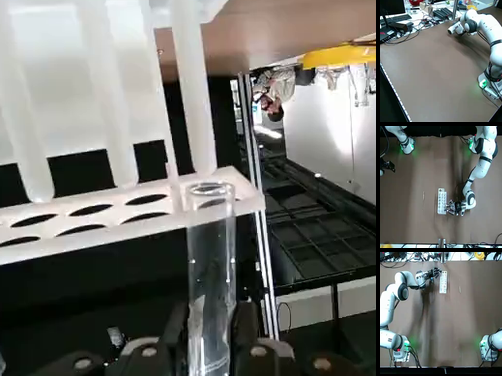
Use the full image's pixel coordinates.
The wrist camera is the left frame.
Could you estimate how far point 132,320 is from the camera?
5.013 ft

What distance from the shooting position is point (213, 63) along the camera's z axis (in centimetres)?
66.5

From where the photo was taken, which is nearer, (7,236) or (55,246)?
(55,246)

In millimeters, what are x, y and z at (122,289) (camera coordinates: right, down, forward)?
(-253, 399, 1502)

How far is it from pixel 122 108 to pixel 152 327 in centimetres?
153.2

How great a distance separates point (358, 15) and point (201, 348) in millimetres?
301

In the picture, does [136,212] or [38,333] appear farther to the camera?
[38,333]

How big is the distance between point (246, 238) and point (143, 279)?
0.439 meters

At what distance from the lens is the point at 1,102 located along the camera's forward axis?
12.8cm

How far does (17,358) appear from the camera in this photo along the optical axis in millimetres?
1528

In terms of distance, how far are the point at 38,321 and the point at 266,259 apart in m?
0.915

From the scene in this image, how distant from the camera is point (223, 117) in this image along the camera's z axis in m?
1.382

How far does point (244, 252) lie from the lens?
148.4 cm

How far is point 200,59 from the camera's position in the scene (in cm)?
12.8

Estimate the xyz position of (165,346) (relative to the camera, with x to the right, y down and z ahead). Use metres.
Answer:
(-0.007, 0.048, 0.114)

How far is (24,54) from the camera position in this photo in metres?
0.162

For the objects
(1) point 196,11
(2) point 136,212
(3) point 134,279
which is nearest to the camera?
(1) point 196,11
